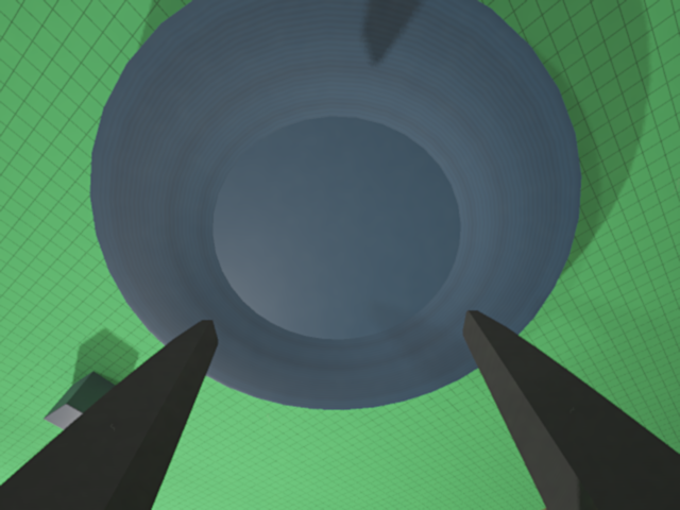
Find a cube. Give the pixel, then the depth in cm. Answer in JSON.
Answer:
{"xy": [78, 400], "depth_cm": 20.8}

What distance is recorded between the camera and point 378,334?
0.204 m

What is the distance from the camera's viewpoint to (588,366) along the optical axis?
0.741 ft

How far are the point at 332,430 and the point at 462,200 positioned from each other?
0.210 metres

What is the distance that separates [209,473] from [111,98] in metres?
0.310

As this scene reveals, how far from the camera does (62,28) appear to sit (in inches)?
5.08

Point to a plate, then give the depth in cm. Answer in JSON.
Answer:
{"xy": [335, 190], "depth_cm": 15.9}

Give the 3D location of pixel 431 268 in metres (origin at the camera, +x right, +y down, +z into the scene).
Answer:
(0.052, 0.008, 0.181)

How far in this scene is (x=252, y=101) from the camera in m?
0.134

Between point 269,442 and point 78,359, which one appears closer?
point 78,359

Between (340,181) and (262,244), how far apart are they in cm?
5.5

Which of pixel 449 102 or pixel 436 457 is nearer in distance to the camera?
pixel 449 102

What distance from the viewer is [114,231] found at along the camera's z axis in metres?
0.153

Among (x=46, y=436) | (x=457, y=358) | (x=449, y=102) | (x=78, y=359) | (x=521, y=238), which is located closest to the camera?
(x=449, y=102)

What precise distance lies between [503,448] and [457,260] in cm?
20.4

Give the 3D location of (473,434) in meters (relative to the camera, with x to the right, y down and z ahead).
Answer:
(0.111, 0.148, 0.264)

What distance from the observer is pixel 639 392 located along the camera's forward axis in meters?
0.240

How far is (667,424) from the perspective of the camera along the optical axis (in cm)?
26.0

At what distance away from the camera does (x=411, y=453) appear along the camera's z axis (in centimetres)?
27.7
